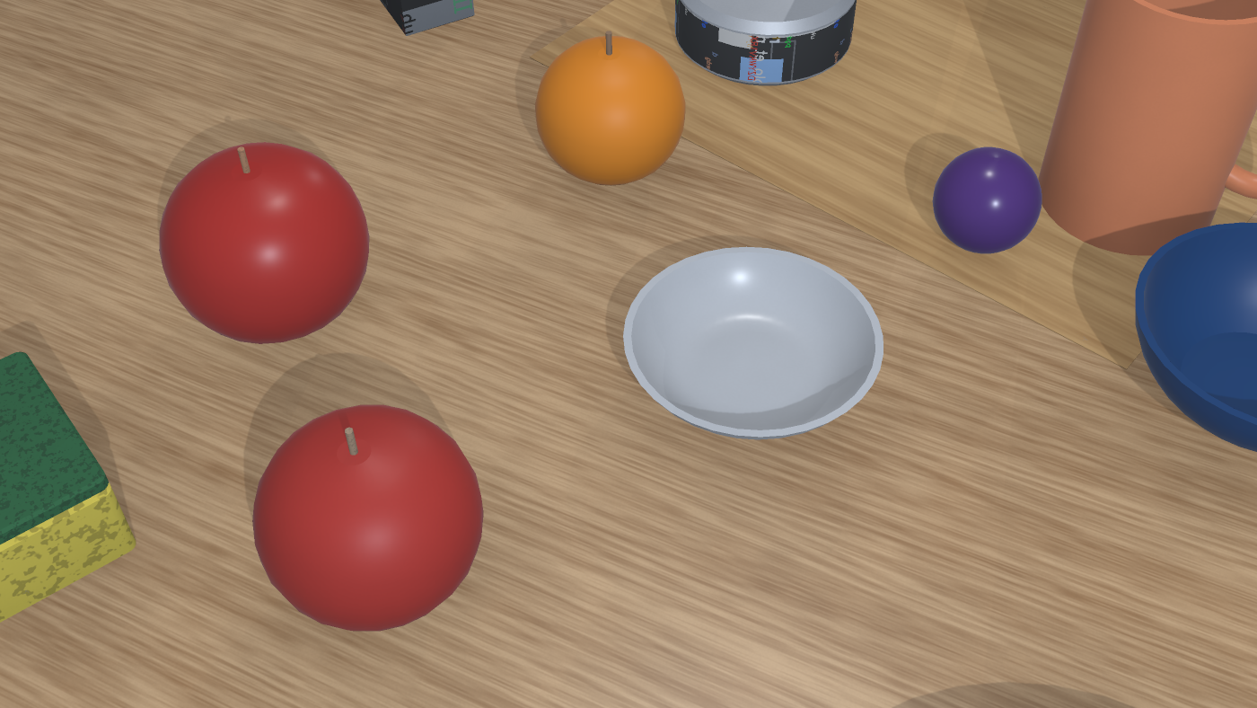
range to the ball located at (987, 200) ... 549 millimeters
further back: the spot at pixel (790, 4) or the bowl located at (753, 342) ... The spot at pixel (790, 4)
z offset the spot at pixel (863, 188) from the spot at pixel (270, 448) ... 94 millimeters
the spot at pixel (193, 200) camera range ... 506 millimeters
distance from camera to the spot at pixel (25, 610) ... 468 millimeters
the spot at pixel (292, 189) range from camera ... 507 millimeters
